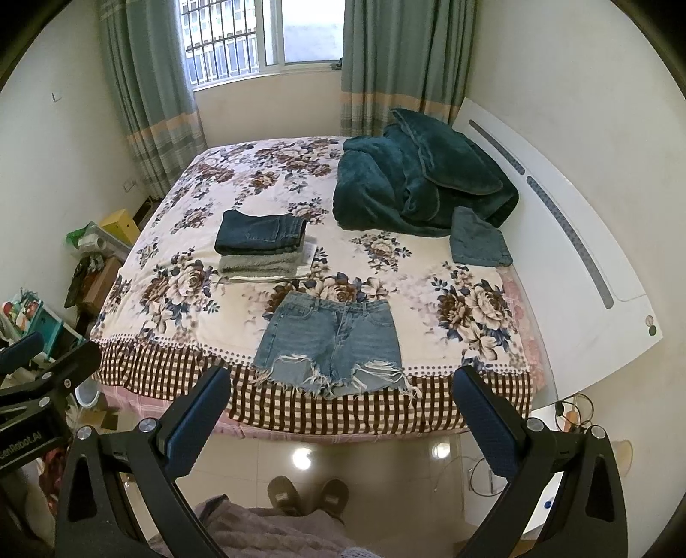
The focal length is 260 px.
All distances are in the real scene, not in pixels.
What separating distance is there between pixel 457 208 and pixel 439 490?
1242 millimetres

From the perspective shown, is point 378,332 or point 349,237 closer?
point 378,332

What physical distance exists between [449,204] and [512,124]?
680 millimetres

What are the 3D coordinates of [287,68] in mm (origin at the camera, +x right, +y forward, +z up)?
(-395, 1404, 1647)

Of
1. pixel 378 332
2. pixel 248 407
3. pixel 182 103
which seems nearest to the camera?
pixel 248 407

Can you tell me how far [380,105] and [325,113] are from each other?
0.423m

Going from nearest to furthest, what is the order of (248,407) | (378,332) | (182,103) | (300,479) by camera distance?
(248,407) → (378,332) → (300,479) → (182,103)

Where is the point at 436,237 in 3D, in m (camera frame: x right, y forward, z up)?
(0.416, 1.092, 0.236)

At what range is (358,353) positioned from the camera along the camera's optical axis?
30.29 inches

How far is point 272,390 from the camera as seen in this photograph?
2.298ft

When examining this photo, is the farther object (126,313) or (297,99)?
(297,99)

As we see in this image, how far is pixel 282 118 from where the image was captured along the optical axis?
169.3cm

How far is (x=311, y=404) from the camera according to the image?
2.244 feet

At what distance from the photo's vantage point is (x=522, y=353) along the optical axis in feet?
2.540

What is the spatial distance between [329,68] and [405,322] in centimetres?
181.7

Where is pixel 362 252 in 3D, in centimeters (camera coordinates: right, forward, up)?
(8.3, 102.7, 15.4)

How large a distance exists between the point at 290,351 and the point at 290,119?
1793 mm

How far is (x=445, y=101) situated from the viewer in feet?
4.696

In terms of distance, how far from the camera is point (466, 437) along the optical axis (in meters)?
1.013

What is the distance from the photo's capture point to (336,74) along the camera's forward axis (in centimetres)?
141.3

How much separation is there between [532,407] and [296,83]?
229.6 centimetres

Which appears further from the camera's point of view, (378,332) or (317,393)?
(378,332)

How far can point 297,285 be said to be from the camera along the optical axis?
3.026ft
